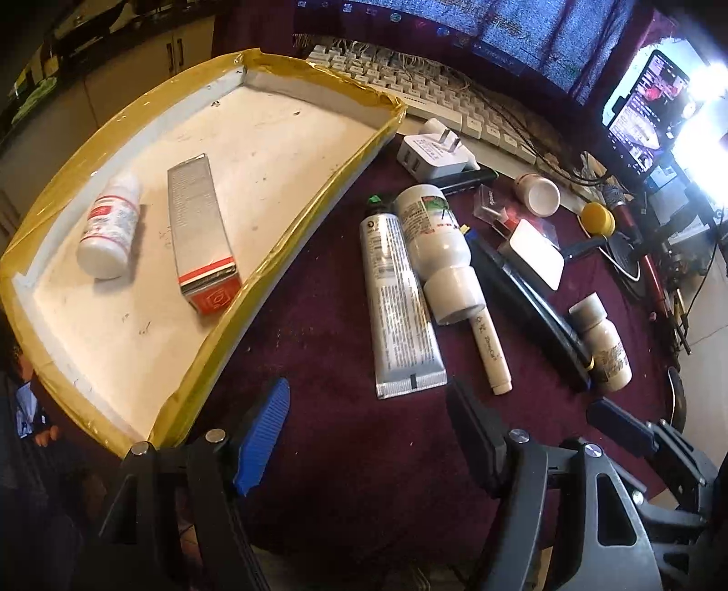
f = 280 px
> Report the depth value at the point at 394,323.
5.4 in
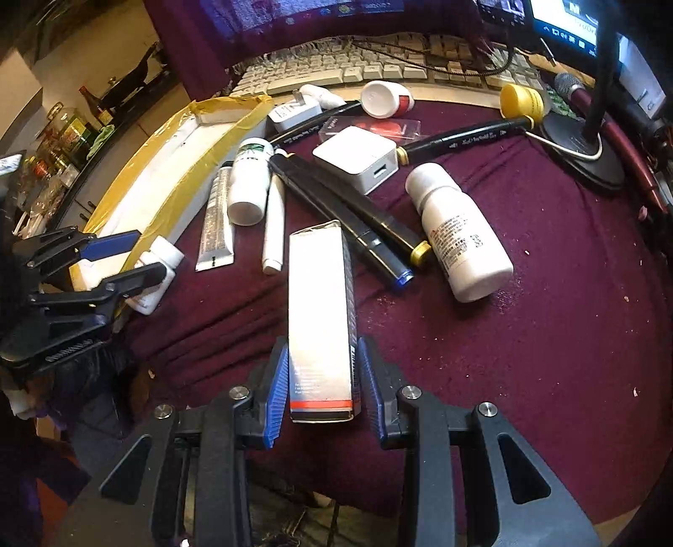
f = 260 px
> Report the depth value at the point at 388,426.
2.6 in
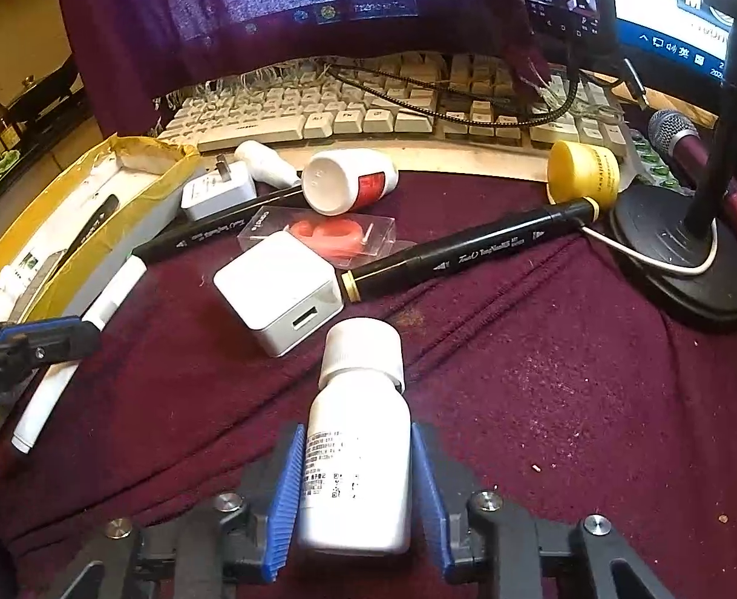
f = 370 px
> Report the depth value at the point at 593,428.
4.8 in
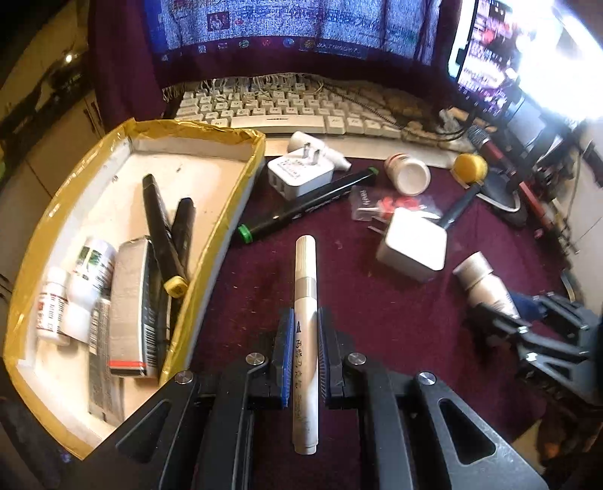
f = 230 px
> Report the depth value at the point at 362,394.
2.5 in
